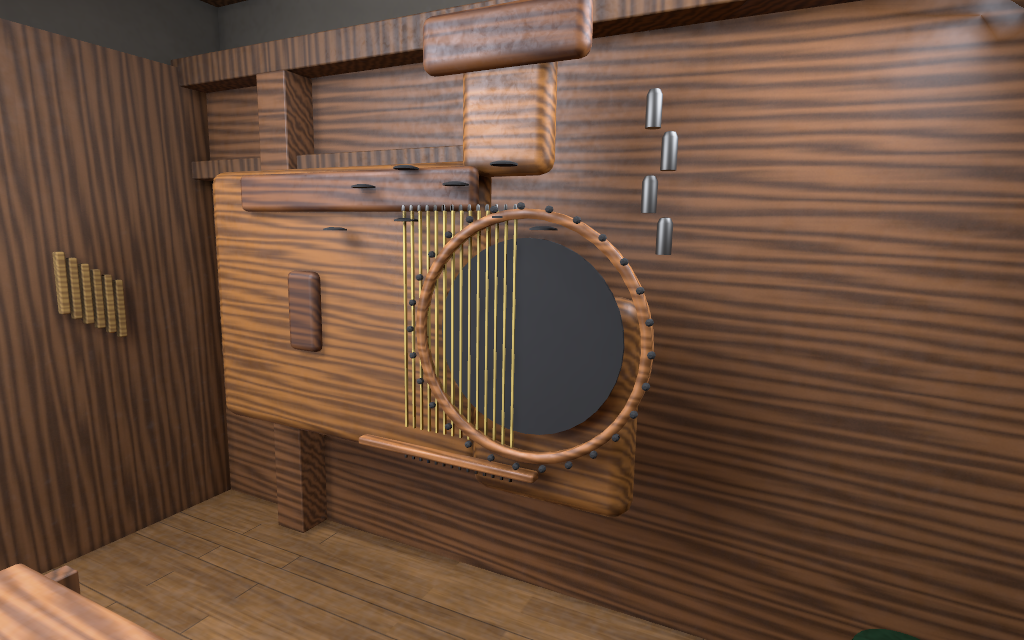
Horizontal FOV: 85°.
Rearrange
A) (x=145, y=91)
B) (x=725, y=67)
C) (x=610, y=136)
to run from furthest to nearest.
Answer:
(x=145, y=91)
(x=610, y=136)
(x=725, y=67)

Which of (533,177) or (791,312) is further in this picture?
(533,177)

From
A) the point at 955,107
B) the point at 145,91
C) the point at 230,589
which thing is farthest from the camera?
the point at 145,91

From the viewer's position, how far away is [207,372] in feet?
11.250

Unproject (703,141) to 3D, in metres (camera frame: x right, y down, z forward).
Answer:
(0.721, -0.672, 2.117)

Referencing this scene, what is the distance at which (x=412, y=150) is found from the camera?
255.4 centimetres

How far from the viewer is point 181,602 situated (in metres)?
2.539

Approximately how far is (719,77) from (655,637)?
2256 mm

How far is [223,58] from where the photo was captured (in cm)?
295.3

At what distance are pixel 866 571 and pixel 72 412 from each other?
3587mm

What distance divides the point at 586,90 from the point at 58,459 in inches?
119.44

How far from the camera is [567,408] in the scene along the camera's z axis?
176.7 centimetres

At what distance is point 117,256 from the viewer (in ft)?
9.568

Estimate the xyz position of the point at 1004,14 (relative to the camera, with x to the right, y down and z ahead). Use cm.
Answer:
(148.7, -92.3, 169.7)

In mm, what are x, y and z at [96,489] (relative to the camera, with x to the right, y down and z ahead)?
(-2158, 880, 2919)

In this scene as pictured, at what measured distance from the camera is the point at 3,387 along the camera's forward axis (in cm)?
253.3

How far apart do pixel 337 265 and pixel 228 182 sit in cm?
69.2

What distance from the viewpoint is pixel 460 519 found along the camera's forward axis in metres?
2.854

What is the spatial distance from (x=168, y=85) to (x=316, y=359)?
1.950 m

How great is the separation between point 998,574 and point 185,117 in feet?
13.821

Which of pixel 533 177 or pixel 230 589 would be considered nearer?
pixel 533 177

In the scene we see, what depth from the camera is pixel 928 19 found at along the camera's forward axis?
1778mm

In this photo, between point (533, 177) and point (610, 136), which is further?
point (533, 177)
